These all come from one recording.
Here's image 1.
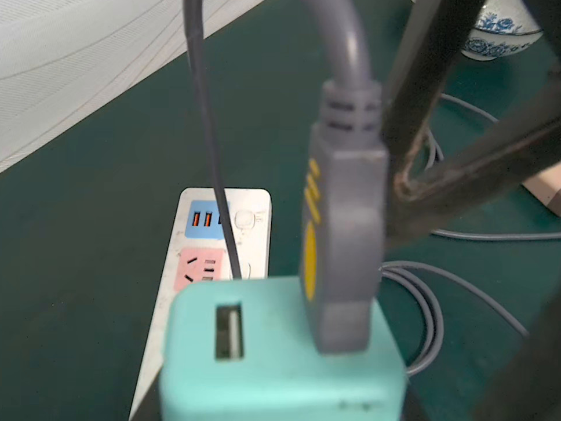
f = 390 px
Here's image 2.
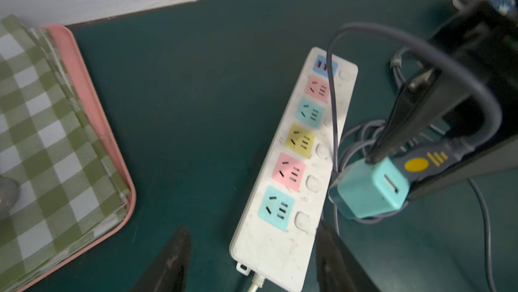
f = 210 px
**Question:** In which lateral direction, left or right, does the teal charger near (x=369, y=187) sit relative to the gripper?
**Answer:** Right.

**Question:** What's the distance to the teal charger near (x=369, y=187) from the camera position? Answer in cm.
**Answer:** 13.9 cm.

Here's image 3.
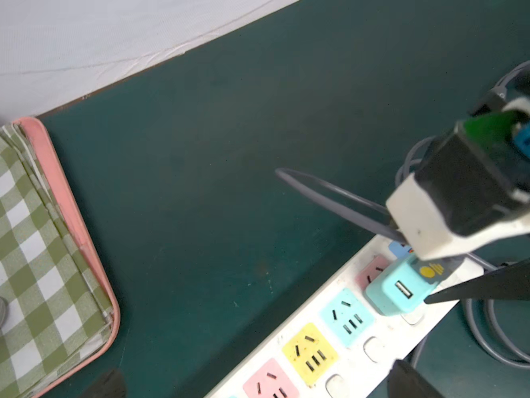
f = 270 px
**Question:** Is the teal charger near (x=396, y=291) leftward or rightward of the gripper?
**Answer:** Right.

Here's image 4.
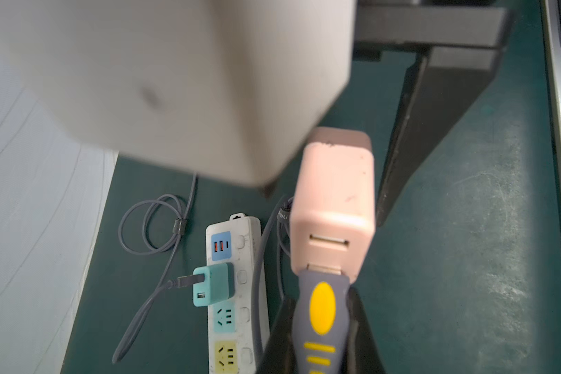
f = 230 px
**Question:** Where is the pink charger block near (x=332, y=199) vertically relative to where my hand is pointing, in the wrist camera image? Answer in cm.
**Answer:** 5.3 cm up.

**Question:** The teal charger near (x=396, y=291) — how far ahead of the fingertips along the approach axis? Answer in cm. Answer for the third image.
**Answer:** 8.4 cm.

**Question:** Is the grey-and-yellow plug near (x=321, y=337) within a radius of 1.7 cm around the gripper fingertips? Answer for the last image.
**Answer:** No.

